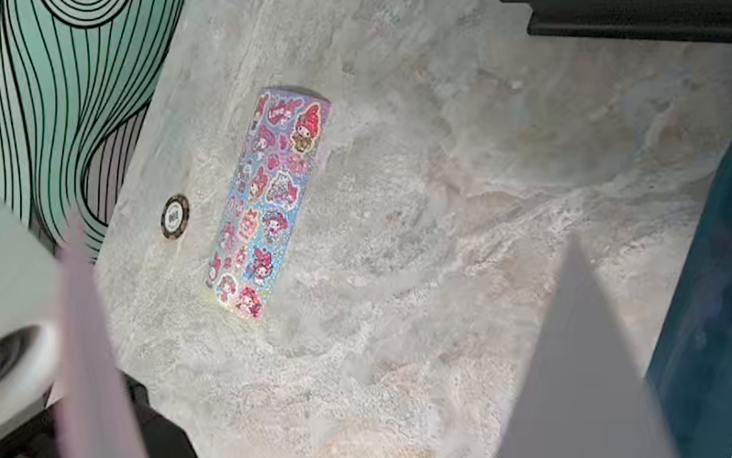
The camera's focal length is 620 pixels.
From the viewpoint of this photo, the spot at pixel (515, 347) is 348 mm away.
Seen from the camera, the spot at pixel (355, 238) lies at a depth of 428 mm.
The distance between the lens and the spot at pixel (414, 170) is 410 mm.
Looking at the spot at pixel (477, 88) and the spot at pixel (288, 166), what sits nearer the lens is the spot at pixel (477, 88).
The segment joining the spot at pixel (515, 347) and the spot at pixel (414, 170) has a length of 125 mm.
